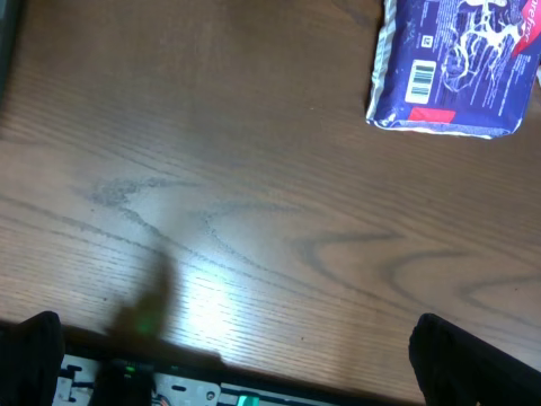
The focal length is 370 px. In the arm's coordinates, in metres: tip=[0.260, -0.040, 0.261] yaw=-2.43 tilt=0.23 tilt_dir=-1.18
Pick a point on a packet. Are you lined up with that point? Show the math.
Packet: pixel (459, 45)
Going straight down, the gripper lands at: (212, 172)
Gap right in the image: about 0.202 m
Gap up in the image: about 0.114 m
Image right, in the arm's axes = (cos(yaw), sin(yaw)) = (cos(-2.43), sin(-2.43)) = (-0.757, -0.653)
Image up, in the arm's axes = (-sin(yaw), cos(yaw)) = (0.653, -0.757)
Move = gap right * image right + gap up * image up = 0.202 * (-0.757, -0.653) + 0.114 * (0.653, -0.757) = (-0.078, -0.218) m
Goal = tip + move = (0.260, -0.040) + (-0.078, -0.218) = (0.182, -0.258) m
Length of the move = sqrt((-0.078)^2 + (-0.218)^2) = 0.232 m
Lined up (within 0.02 m)? 0.232 >= 0.02, so no
